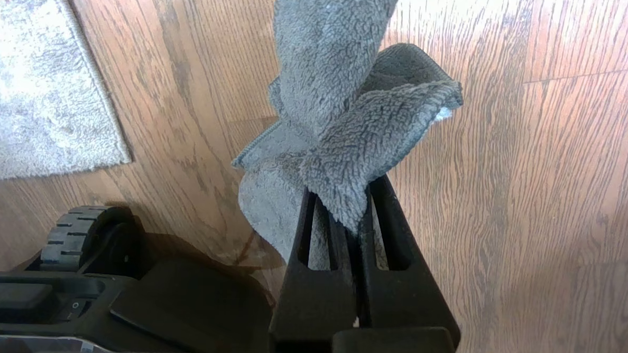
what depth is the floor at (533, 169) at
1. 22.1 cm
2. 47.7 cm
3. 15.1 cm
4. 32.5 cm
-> 2
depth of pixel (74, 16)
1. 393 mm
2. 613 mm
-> 1
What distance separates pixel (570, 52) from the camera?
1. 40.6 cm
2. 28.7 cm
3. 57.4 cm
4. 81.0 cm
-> 1
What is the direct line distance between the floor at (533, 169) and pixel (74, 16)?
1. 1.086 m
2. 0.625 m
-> 2
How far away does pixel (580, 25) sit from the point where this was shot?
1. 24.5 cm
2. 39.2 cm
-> 2
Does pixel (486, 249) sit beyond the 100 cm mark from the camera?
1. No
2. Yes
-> 1
